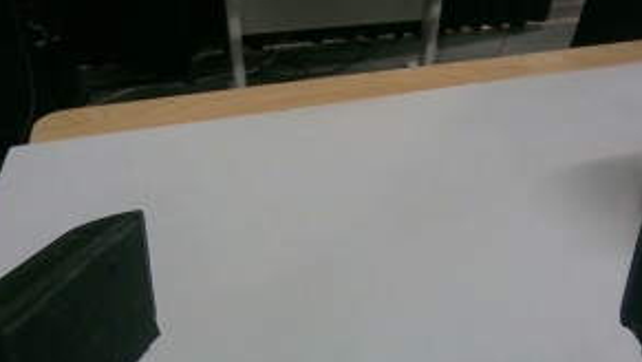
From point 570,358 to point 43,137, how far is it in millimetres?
413

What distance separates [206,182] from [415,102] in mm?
198

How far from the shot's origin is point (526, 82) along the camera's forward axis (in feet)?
1.494

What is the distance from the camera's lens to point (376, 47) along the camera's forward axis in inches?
88.58

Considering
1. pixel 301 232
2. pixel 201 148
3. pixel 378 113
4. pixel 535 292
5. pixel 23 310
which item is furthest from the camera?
pixel 378 113

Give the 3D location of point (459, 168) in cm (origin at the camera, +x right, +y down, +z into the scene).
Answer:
(9.8, -0.8, 33.3)

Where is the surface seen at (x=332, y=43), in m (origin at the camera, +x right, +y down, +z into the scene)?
(0.054, -0.634, 2.262)

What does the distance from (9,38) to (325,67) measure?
1157 millimetres

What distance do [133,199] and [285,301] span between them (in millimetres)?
130

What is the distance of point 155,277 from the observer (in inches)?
9.84

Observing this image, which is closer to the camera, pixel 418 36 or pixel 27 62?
pixel 27 62

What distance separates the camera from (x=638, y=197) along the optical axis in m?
0.305

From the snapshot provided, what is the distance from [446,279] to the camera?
9.72 inches

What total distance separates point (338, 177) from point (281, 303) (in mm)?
114

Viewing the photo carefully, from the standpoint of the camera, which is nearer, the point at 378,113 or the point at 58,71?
the point at 378,113

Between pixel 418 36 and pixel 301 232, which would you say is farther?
pixel 418 36

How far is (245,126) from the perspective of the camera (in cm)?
38.4

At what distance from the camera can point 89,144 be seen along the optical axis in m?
0.359

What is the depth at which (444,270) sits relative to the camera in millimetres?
252

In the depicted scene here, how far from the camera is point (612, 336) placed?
0.705 ft

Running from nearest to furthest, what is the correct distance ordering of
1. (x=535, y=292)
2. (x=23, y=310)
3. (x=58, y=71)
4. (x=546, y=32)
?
1. (x=23, y=310)
2. (x=535, y=292)
3. (x=58, y=71)
4. (x=546, y=32)

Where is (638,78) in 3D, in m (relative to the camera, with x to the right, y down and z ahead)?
(0.316, -0.102, 0.467)

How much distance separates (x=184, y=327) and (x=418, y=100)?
28.4cm
